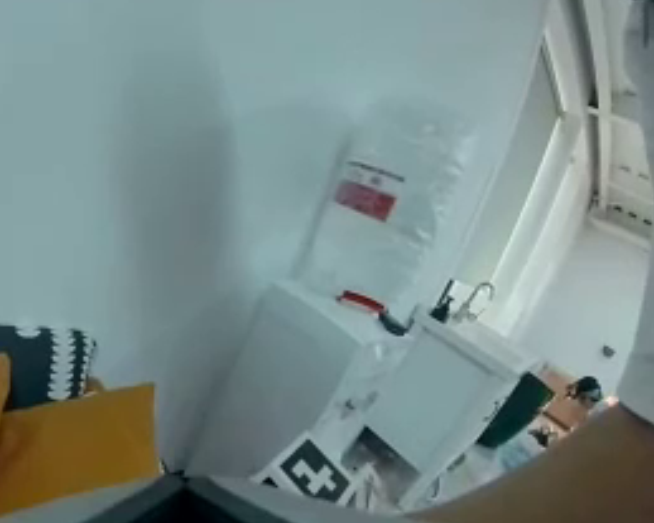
Q1. Which is farther out, the spot at (122, 430) or the spot at (190, 418)? Tell me briefly.
A1. The spot at (190, 418) is further away.

Q2. distance from camera to the spot at (188, 402) in centimeters? Tell me briefly.
A2. Depth: 93.1 centimeters.

Q3. Tell me the distance from the viewpoint to the spot at (104, 349). Report lengths in centimeters. Tell me briefly.
A3. About 67.4 centimeters from the camera.

Q4. Estimate the camera's range to the spot at (344, 150). Report lengths in centimeters. Tell me briefly.
A4. About 97.7 centimeters.

